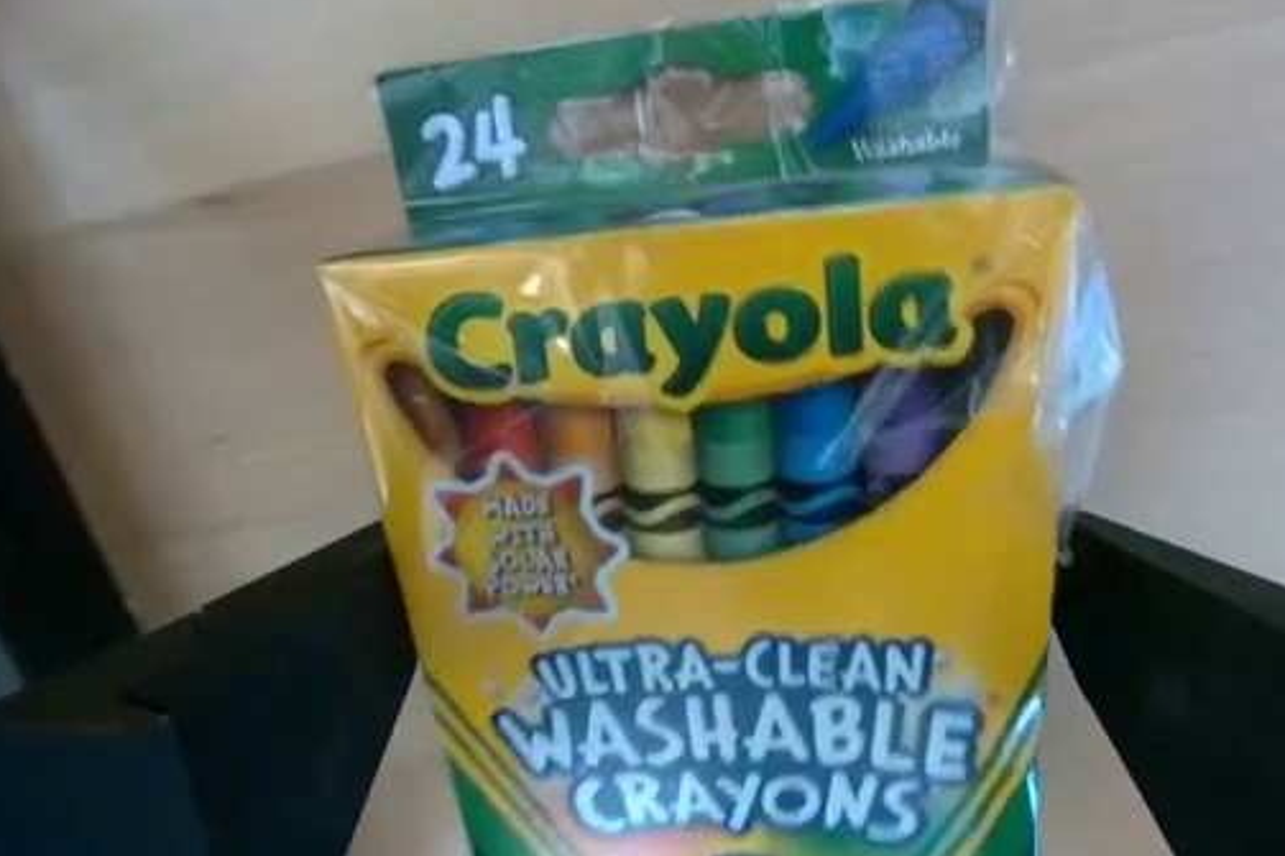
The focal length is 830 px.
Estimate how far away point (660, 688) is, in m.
0.092
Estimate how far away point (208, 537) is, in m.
0.131
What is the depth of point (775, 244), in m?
0.076
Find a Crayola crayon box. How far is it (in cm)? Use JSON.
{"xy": [708, 384], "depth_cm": 8.1}
